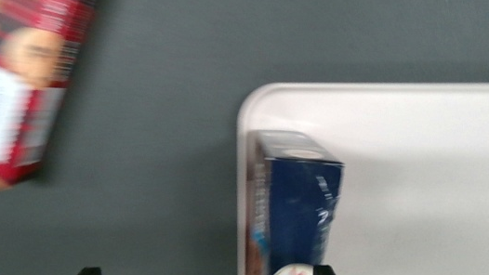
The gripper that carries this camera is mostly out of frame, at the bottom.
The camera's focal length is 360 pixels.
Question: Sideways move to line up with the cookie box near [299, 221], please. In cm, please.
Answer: 4.5 centimetres right

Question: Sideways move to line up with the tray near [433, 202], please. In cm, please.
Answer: 18.4 centimetres right

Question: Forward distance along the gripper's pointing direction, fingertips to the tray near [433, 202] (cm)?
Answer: 13.7 centimetres

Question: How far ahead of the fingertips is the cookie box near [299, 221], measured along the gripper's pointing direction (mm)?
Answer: 12 millimetres

